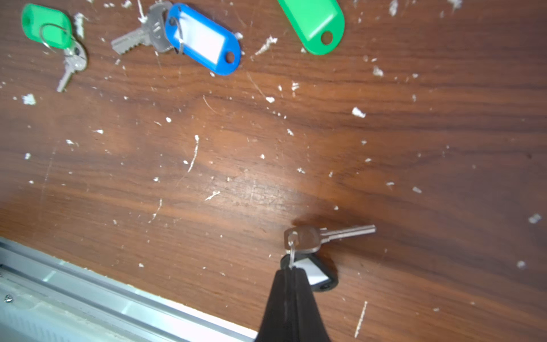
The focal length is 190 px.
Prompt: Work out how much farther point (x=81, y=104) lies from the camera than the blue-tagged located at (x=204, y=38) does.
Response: 3.7 centimeters

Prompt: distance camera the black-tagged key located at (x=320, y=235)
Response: 12.2 centimeters

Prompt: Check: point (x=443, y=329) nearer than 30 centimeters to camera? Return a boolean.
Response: true

